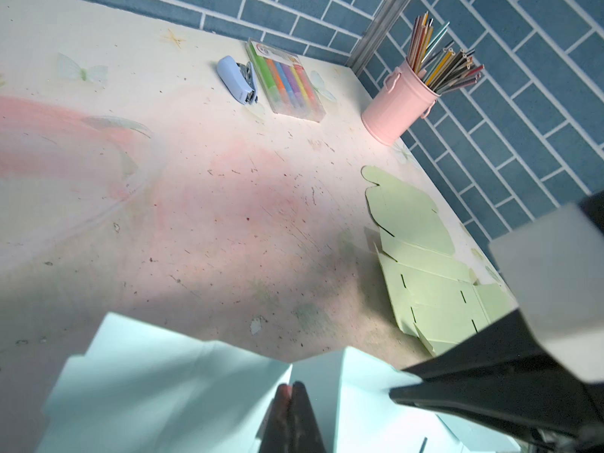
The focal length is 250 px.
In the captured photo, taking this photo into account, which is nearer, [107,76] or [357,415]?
[357,415]

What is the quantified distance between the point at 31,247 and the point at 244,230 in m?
0.160

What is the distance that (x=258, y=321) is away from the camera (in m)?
0.222

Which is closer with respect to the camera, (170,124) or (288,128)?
(170,124)

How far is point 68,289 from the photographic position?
163 mm

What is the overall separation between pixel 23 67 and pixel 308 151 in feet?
1.028

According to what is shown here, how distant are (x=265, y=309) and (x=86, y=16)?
373 mm

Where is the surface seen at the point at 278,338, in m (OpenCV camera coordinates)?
(-0.022, 0.096, 0.224)

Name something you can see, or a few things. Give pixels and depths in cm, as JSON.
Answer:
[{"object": "flat green cut-out", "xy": [406, 219], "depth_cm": 45.0}]

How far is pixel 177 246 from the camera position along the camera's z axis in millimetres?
218

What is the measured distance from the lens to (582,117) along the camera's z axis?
0.492m

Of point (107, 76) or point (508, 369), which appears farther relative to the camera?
point (107, 76)

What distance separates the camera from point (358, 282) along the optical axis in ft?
1.030

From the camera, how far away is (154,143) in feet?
0.854

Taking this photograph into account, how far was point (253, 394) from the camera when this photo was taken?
4.46 inches

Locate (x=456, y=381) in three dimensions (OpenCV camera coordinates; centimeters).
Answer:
(7.6, 7.1, 12.4)

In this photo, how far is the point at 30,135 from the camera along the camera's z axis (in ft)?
0.661

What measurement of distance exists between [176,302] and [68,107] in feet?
0.654
